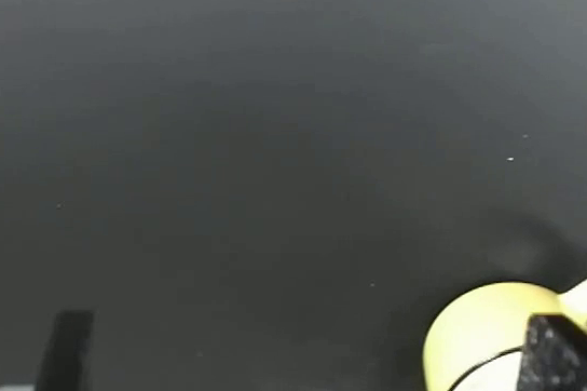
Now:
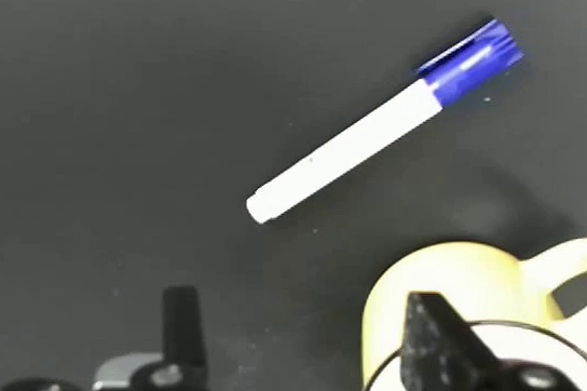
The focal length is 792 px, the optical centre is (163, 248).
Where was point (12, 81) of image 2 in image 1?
[99, 177]
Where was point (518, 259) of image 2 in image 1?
[556, 293]
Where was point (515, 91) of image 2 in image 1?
[534, 149]
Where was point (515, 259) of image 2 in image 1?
[553, 293]
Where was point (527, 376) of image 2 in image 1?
on the gripper
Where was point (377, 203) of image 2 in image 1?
[424, 255]
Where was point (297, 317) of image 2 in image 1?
[363, 361]
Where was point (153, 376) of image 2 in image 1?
on the gripper
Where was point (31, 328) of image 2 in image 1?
out of view
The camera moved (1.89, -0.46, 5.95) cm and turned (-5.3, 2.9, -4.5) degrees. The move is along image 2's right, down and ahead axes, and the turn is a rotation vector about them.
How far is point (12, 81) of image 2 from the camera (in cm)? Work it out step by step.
Same point in image 1: (99, 177)
Lens distortion: small
With the camera's turn undone = (99, 177) rotated by (5.3, -2.9, 4.5) degrees = (66, 95)
Shift in x = 66 - 12 = 54 px
Pixels from centre = 66 - 163 = -97 px
Depth = (focal length * move right - pixels from centre * move ahead) / shift = (792 * 1.89 - (-97) * 5.95) / 54 = (1496.88 - (-577.15)) / 54 = 2074.03 / 54 = 38.4 cm
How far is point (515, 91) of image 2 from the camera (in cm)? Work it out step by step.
Same point in image 1: (534, 149)
Lens distortion: small
With the camera's turn undone = (534, 149) rotated by (5.3, -2.9, 4.5) degrees = (500, 105)
Shift in x = 500 - 515 = -15 px
Pixels from centre = 500 - 163 = 337 px
Depth = (focal length * move right - pixels from centre * move ahead) / shift = (792 * 1.89 - 337 * 5.95) / (-15) = (1496.88 - 2005.15) / (-15) = -508.27 / (-15) = 33.9 cm
